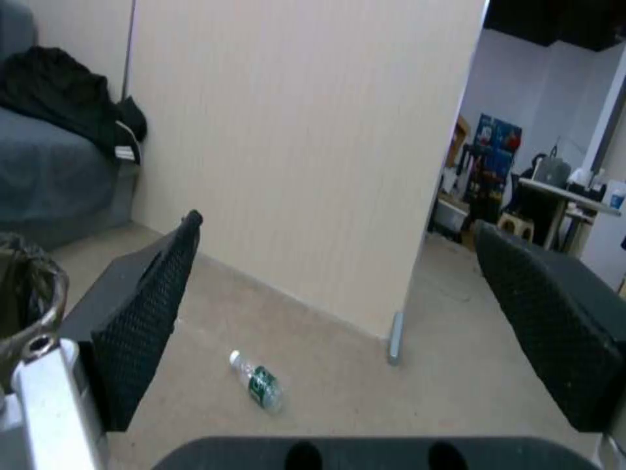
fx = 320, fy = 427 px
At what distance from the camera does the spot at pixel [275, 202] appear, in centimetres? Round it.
130 centimetres

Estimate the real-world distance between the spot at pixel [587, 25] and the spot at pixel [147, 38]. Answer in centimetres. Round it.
786 centimetres

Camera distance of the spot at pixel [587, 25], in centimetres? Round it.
601 centimetres

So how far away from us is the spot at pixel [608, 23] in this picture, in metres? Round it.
5.93 metres

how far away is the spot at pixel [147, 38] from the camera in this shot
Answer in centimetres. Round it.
129 centimetres

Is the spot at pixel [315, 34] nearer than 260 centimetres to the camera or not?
yes

